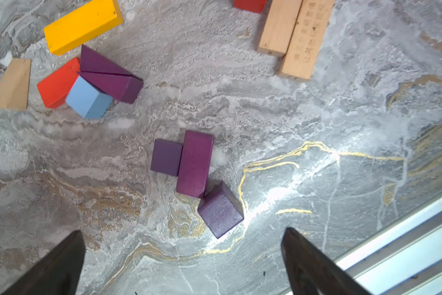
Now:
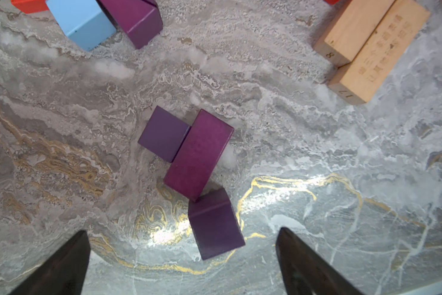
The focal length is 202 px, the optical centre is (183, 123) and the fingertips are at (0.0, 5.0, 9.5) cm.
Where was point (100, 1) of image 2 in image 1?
[96, 86]
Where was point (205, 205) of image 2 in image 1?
[211, 199]
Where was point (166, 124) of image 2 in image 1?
[166, 149]
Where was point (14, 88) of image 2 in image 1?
[63, 160]
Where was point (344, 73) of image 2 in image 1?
[283, 63]
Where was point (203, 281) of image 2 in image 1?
[231, 256]
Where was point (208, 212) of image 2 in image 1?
[214, 203]
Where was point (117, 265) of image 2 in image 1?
[166, 261]
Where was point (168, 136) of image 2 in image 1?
[169, 158]
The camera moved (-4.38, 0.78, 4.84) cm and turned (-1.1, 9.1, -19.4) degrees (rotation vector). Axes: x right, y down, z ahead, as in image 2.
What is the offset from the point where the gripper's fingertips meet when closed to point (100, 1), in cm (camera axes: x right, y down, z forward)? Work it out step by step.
Same point in image 1: (96, 86)
Lens distortion: small, but non-square pixels can throw off triangulation
Estimated depth ≈ 14.4 cm
Right of the camera ≈ -6.0 cm
Down from the camera ≈ -8.1 cm
Offset = (right, down, depth) - fingertips = (-6.0, -8.1, 14.4) - (0.0, 5.0, 9.5) = (-6.0, -13.1, 4.9) cm
If I closed now, would that point be between the fingertips? no
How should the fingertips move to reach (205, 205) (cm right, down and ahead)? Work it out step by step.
Same point in image 1: (211, 199)
Lens distortion: small
With the camera's turn undone = (211, 199) rotated by (1.1, -9.1, 19.4) degrees = (153, 194)
Parallax in x = 153 - 205 = -52 px
Pixels from centre = 153 - 183 = -30 px
Depth = (focal length · move right - pixels from centre · move ahead) / parallax = (202 · (-4.38) - (-30) · 4.84) / (-52) = (-884.76 - (-145.2)) / (-52) = -739.56 / (-52) = 14.2 cm
Right of the camera ≈ 1.5 cm
Down from the camera ≈ 5.4 cm
Offset = (right, down, depth) - fingertips = (1.5, 5.4, 14.2) - (0.0, 5.0, 9.5) = (1.5, 0.4, 4.7) cm
If I closed now, would that point be between the fingertips? no
